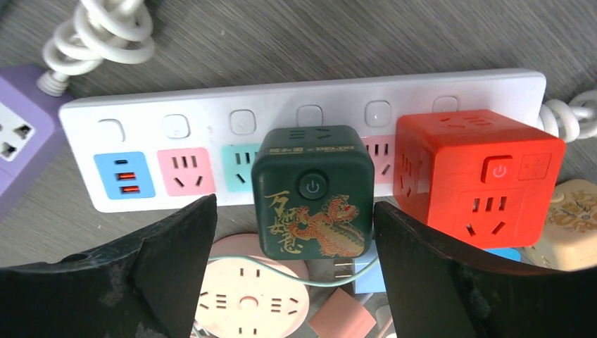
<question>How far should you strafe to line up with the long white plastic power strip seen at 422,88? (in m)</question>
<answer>About 0.077m to the right, I think.</answer>
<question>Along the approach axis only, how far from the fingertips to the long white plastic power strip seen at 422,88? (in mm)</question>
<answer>Roughly 72mm ahead of the tips.</answer>
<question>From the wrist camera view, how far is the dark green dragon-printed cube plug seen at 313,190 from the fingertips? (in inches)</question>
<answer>My estimate: 0.6in.</answer>
